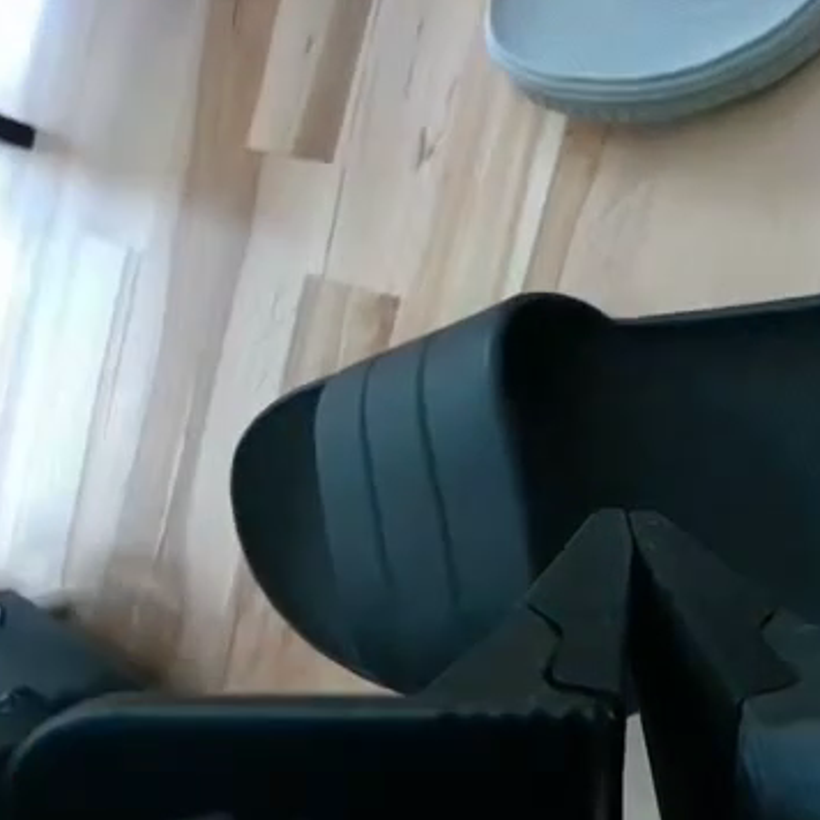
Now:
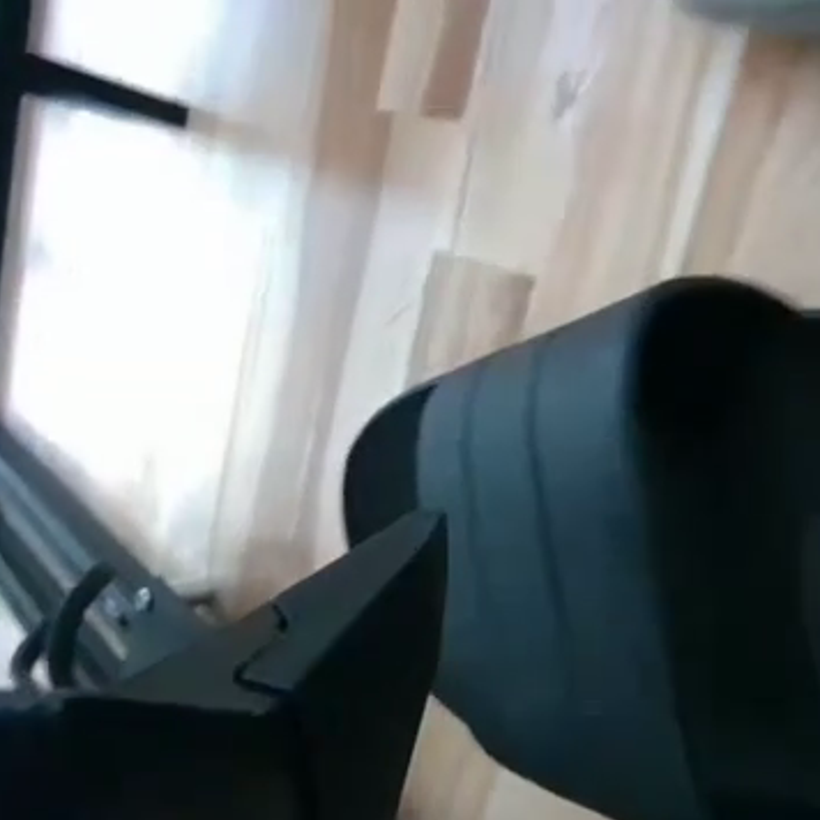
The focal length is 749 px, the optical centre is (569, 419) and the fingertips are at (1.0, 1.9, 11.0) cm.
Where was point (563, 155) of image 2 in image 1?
[423, 196]
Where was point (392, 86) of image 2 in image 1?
[263, 127]
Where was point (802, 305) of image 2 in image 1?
[616, 315]
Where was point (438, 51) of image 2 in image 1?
[309, 102]
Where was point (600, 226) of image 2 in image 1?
[455, 256]
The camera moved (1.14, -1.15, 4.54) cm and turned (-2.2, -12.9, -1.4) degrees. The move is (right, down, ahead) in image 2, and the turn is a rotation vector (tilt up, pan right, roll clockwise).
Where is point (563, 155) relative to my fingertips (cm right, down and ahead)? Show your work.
Same point in image 1: (423, 196)
Lens distortion: small
With the camera's turn undone = (423, 196) rotated by (2.2, 12.9, 1.4) degrees = (599, 167)
Shift in x = 599 - 563 = 36 px
Pixels from centre = 599 - 569 = 30 px
Depth = (focal length * move right - pixels from centre * move ahead) / shift = (749 * 1.14 - 30 * 4.54) / 36 = (853.86 - 136.2) / 36 = 717.66 / 36 = 19.9 cm
Right of the camera = (x - centre x) * depth / focal length = (563 - 569) * 19.9 / 749 = -0.2 cm
Down from the camera = (y - centre y) * depth / focal length = (155 - 419) * 19.9 / 749 = -7.0 cm
Offset = (right, down, depth) - fingertips = (-0.2, -7.0, 19.9) - (1.0, 1.9, 11.0) = (-1.2, -8.9, 8.9) cm
Between the fingers? no
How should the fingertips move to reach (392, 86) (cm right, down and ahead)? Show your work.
Same point in image 1: (263, 127)
Lens distortion: small
With the camera's turn undone = (263, 127) rotated by (2.2, 12.9, 1.4) degrees = (450, 107)
Shift in x = 450 - 392 = 58 px
Pixels from centre = 450 - 569 = -119 px
Depth = (focal length * move right - pixels from centre * move ahead) / shift = (749 * 1.14 - (-119) * 4.54) / 58 = (853.86 - (-540.26)) / 58 = 1394.12 / 58 = 24.0 cm
Right of the camera = (x - centre x) * depth / focal length = (392 - 569) * 24.0 / 749 = -5.7 cm
Down from the camera = (y - centre y) * depth / focal length = (86 - 419) * 24.0 / 749 = -10.7 cm
Offset = (right, down, depth) - fingertips = (-5.7, -10.7, 24.0) - (1.0, 1.9, 11.0) = (-6.7, -12.6, 13.0) cm
Between the fingers? no
